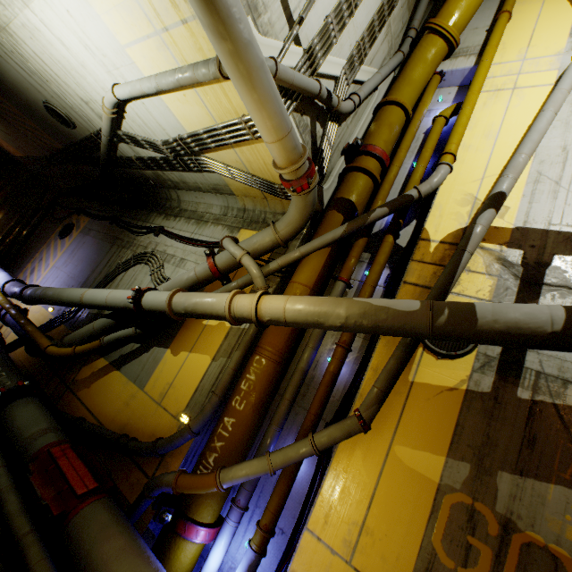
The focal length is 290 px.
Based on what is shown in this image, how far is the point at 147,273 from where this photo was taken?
27.3 ft

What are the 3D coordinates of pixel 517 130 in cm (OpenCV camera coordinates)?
(449, -300, 554)

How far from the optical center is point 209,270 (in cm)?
626

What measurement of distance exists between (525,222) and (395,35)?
21.1 ft

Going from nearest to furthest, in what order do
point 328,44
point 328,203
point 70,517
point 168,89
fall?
point 70,517, point 168,89, point 328,44, point 328,203

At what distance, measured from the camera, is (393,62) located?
710 centimetres

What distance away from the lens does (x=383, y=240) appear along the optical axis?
5676 mm

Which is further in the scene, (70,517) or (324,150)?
(324,150)

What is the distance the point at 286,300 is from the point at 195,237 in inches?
191

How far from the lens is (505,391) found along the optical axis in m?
3.80

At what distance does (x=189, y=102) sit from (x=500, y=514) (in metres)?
7.62

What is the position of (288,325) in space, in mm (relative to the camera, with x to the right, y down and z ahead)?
(35, 620, 4457)

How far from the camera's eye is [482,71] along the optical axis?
6086 mm

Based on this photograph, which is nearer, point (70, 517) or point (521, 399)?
point (521, 399)

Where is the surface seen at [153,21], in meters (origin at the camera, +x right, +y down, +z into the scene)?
(-1.91, -3.79, 4.11)

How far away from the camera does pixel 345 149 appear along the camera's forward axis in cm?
670

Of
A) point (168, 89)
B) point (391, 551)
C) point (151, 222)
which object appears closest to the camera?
point (391, 551)

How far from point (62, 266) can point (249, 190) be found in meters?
8.51

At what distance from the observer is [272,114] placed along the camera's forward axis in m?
3.99

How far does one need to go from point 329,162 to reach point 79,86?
5.85 meters

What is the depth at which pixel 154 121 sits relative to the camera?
6.32 metres

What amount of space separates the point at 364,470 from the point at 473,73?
9.04 m

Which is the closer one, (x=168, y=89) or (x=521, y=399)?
(x=521, y=399)
